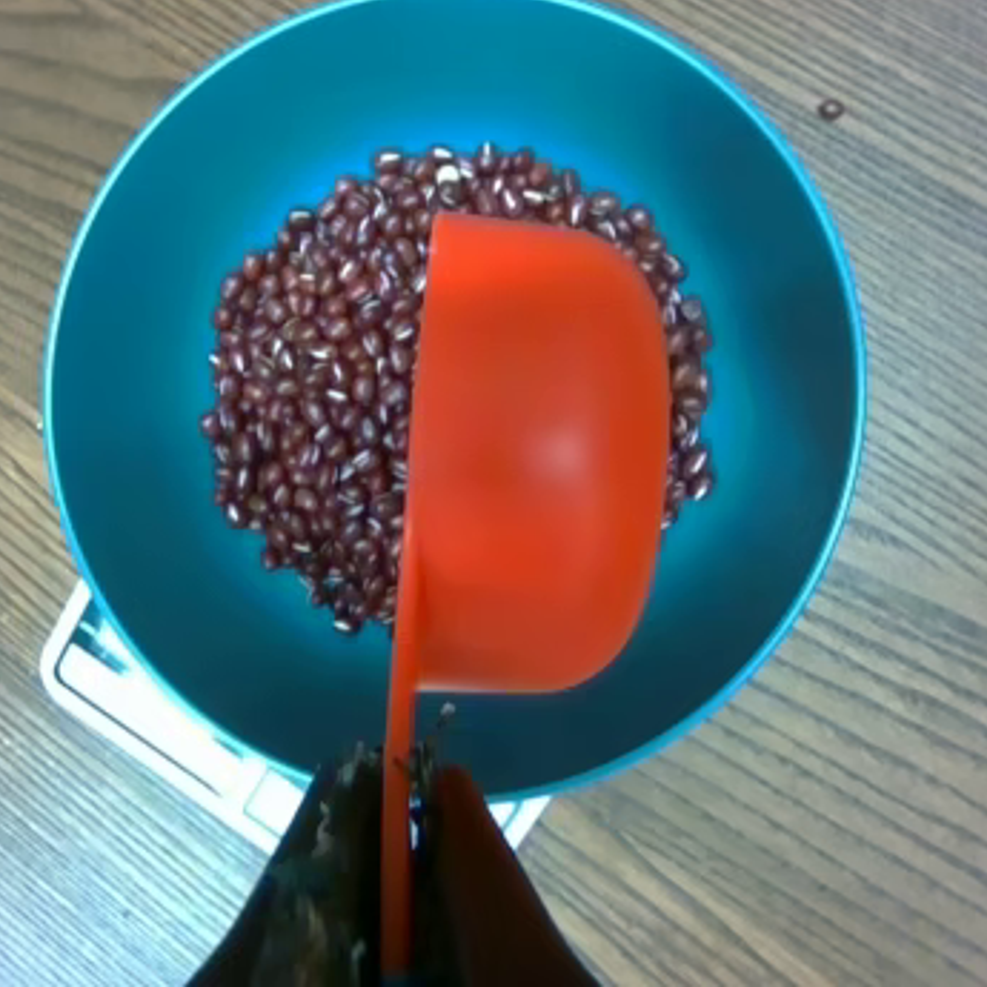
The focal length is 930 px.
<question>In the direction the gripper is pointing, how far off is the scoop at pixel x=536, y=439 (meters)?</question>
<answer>0.018 m.</answer>
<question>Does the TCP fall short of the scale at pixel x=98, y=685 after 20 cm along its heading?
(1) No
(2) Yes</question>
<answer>1</answer>
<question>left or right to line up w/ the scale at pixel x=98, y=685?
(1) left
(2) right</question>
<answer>1</answer>
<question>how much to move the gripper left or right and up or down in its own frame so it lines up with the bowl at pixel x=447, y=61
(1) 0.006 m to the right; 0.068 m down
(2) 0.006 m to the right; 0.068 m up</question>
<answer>2</answer>
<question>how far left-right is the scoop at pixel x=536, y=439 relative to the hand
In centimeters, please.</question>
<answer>1.2 cm to the right.</answer>
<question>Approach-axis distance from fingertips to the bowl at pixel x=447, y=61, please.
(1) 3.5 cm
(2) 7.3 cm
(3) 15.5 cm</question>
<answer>3</answer>
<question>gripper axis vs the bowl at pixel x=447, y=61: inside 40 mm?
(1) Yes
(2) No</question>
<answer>2</answer>
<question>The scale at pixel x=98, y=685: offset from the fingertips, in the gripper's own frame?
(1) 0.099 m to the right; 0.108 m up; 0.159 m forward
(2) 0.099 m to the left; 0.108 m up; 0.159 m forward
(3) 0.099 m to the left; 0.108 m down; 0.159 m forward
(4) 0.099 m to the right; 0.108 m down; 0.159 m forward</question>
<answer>3</answer>
